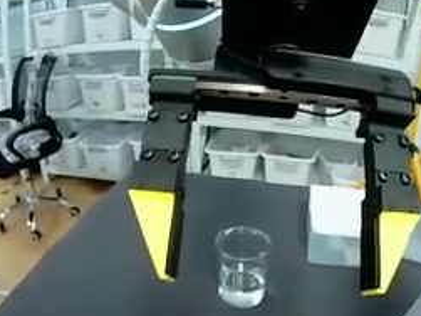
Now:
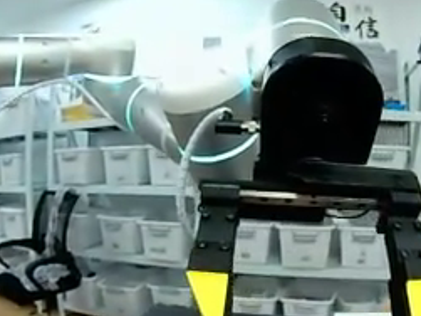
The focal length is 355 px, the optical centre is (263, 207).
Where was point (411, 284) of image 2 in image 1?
[385, 216]
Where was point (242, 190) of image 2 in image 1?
[199, 82]
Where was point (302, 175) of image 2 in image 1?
[271, 68]
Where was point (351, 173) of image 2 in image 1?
[331, 68]
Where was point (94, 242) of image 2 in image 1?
[75, 102]
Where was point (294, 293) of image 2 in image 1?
[276, 148]
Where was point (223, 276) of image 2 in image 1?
[169, 196]
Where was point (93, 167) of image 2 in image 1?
[71, 27]
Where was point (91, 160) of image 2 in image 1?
[69, 20]
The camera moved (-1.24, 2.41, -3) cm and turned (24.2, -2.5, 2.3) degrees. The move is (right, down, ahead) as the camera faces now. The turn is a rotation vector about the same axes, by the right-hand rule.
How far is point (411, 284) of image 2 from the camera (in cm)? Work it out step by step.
Same point in image 1: (385, 216)
Lens distortion: too large to triangulate
Depth by eye ~ 15.9 cm
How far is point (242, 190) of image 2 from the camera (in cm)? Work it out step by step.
Same point in image 1: (199, 82)
Lens distortion: too large to triangulate
Depth by eye ~ 20.5 cm
